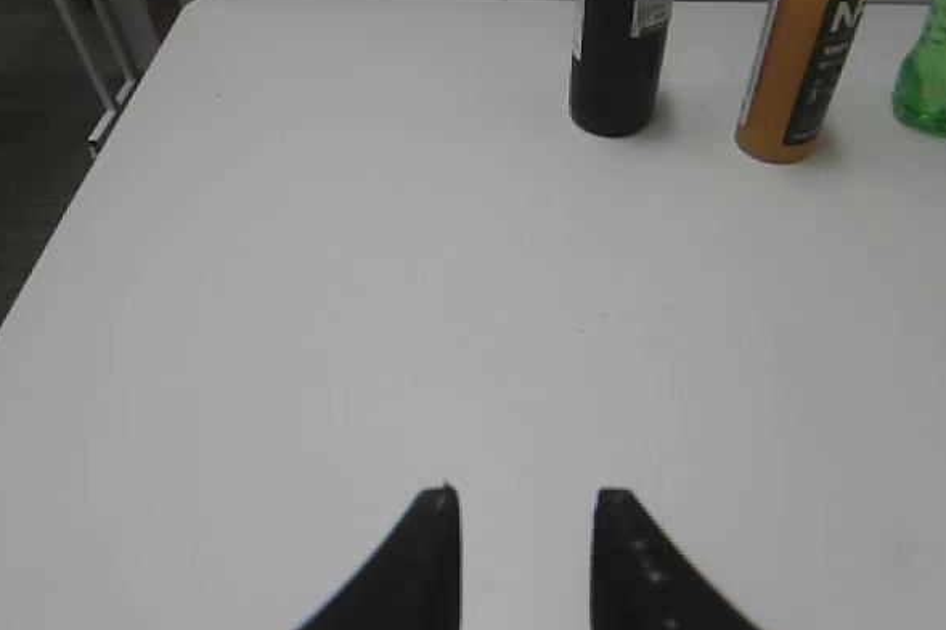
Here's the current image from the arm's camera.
<question>I need the distance from the fingertips to the bottle @ (x=813, y=23). Roughly is fine. Use a full sentence.</question>
<answer>The bottle @ (x=813, y=23) sits 43cm from the gripper's fingertips.</answer>
